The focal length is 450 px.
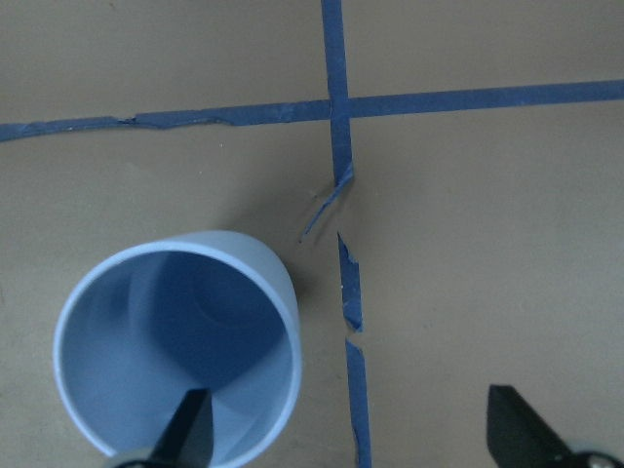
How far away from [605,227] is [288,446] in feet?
0.685

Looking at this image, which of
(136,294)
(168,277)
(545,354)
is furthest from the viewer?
(545,354)

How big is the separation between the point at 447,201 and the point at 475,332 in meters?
0.073

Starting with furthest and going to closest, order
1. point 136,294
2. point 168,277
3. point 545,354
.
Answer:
1. point 545,354
2. point 168,277
3. point 136,294

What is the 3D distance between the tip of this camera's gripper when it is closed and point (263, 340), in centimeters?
8.8

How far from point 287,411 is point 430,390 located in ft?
0.427

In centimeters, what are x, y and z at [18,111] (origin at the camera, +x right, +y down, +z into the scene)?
(-15.5, -6.2, 23.2)

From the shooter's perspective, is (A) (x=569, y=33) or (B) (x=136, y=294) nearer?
(B) (x=136, y=294)

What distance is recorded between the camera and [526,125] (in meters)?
0.229

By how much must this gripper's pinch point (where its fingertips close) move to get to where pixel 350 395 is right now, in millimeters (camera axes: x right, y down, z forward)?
(7, 31, 89)

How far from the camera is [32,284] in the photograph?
244 mm

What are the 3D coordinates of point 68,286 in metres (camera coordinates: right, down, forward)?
(-0.135, 0.030, 0.244)

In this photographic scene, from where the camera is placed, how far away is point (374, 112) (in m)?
0.230

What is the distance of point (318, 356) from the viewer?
0.247 metres

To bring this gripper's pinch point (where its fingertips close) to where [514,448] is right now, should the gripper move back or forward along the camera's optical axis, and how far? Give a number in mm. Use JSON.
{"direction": "back", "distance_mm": 34}

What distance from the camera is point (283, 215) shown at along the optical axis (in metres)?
0.237

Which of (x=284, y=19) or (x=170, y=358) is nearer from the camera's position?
(x=170, y=358)

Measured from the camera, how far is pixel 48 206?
0.238 metres

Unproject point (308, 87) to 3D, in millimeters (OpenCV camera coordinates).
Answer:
(-5, -73, 228)

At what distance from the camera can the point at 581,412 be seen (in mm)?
249

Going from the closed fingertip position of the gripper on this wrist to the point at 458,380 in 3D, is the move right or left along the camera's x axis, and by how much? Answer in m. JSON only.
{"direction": "right", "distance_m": 0.066}

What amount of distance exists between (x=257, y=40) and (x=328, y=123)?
0.054 metres

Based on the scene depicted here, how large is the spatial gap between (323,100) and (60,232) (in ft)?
0.510

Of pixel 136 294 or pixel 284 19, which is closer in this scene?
pixel 136 294

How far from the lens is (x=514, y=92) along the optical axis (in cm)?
22.7

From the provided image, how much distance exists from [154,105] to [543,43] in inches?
7.83

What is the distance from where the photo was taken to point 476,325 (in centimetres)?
24.3
